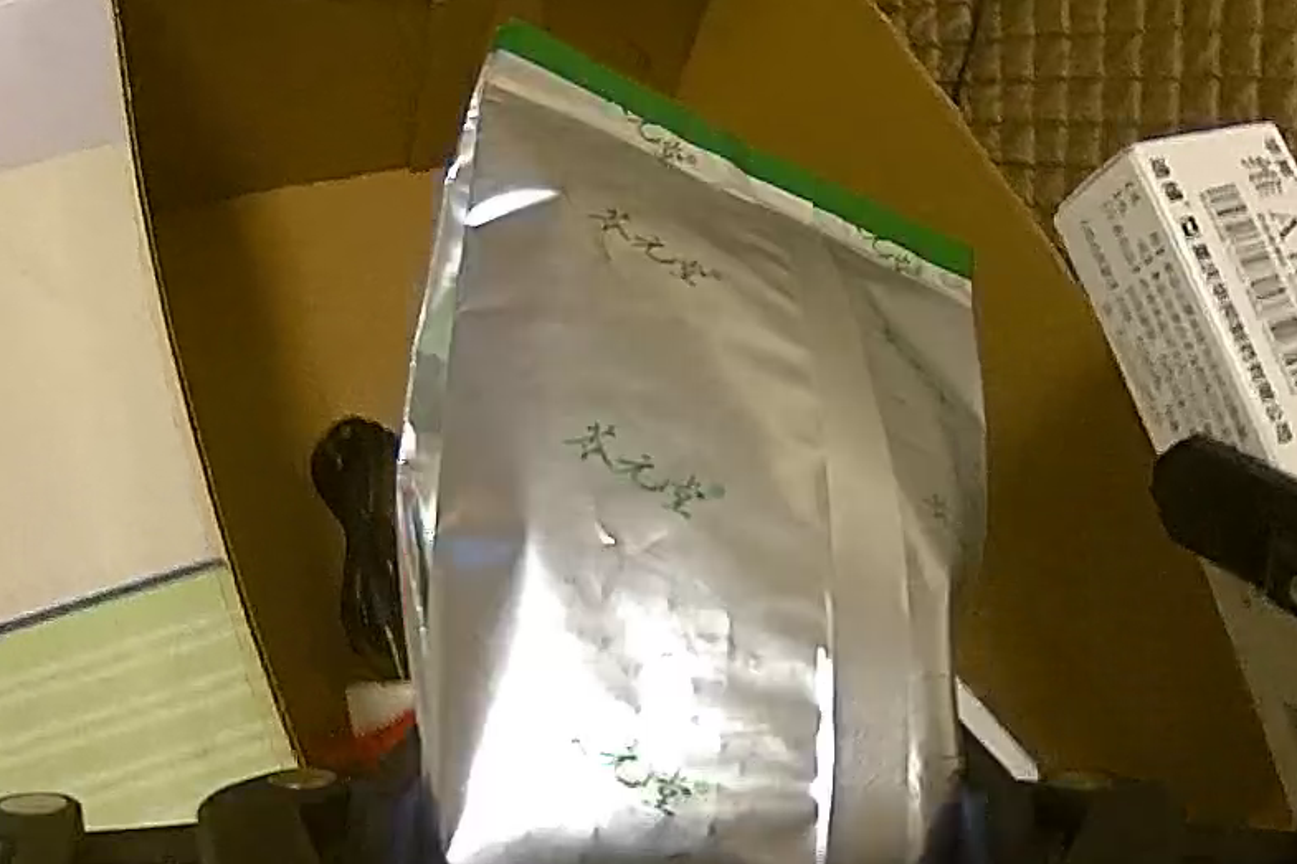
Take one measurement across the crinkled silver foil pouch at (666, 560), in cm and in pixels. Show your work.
True size ≈ 5.9 cm
Opposite edges: (403, 560), (969, 560)
Size in the image = 969 − 403 = 566 px
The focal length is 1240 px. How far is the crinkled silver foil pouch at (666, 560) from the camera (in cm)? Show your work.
Depth = focal length × true size ÷ size in the image = 1240 × 5.9 ÷ 566 = 12.9 cm
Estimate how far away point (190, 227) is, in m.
0.386
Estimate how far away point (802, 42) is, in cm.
38.1
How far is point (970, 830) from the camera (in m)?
0.111
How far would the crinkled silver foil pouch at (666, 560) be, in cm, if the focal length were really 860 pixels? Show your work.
Depth = focal length × true size ÷ size in the image = 860 × 5.9 ÷ 566 = 9.0 cm
